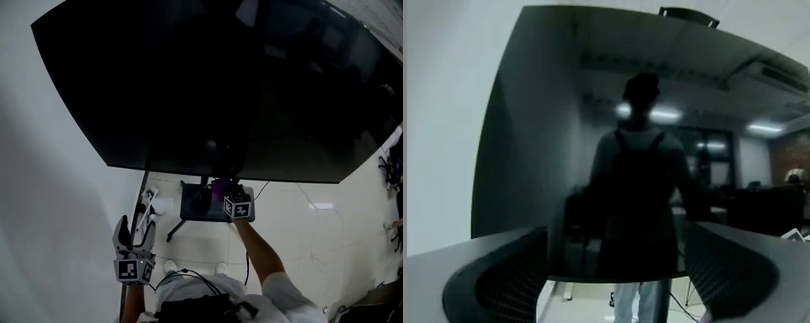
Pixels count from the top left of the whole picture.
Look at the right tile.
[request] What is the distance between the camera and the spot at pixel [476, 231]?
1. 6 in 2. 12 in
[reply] 2
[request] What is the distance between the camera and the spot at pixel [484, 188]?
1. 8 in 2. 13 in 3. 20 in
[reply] 2
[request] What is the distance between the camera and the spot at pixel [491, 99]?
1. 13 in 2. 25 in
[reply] 1
